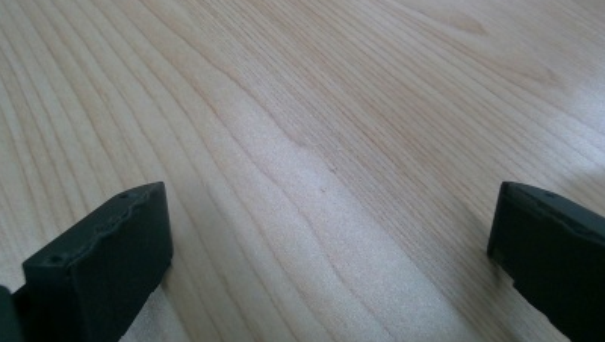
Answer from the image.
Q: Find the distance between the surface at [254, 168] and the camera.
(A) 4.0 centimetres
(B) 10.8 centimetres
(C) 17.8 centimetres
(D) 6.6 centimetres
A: (B)
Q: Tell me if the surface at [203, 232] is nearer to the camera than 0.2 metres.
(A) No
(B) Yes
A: (B)
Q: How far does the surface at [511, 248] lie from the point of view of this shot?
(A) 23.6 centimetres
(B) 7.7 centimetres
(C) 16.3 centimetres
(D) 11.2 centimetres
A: (B)
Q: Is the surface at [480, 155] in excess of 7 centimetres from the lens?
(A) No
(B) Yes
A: (B)
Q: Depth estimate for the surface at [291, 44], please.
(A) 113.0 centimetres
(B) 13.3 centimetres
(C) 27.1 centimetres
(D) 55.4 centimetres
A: (B)
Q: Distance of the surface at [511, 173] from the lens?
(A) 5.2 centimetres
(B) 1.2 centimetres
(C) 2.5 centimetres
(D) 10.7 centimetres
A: (D)
